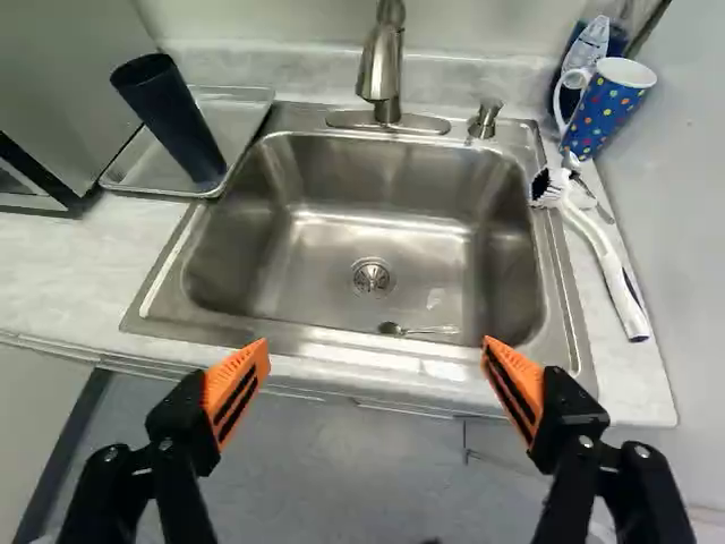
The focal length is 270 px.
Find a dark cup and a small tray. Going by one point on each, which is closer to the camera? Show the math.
Dark cup: pixel (150, 82), depth ≈ 34.2 cm
Small tray: pixel (235, 110), depth ≈ 59.7 cm
Depths: 34.2 < 59.7
Closer to the camera: dark cup
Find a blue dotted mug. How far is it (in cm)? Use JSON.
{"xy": [620, 82], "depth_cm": 38.4}
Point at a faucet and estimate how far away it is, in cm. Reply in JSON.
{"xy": [381, 59], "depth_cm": 30.9}
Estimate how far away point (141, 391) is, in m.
1.128
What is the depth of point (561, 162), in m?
0.513
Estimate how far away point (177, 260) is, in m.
0.419
